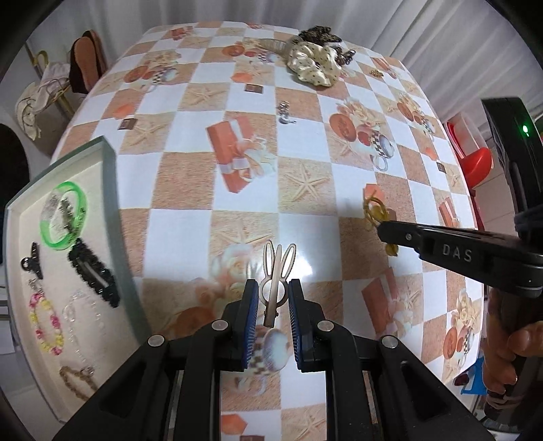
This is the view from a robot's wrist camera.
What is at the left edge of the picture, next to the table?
It is a white tray with grey sides holding several bracelets and hair accessories.

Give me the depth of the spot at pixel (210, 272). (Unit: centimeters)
~17.8 cm.

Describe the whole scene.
A table covered with a checked cloth printed with shells and starfish fills most of the view, with a few small accessories spread over it. A black gripper comes up from the bottom, and another black device held by a hand reaches in from the right. Chairs and pale curtains can be seen around the edges.

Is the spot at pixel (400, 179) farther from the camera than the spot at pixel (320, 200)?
Yes.

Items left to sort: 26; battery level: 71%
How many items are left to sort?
26 items

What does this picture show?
It shows a table with a checked, seashell-patterned cloth, a few small items scattered on it, and a black gripper reaching over it.

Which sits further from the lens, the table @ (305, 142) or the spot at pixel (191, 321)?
The table @ (305, 142).

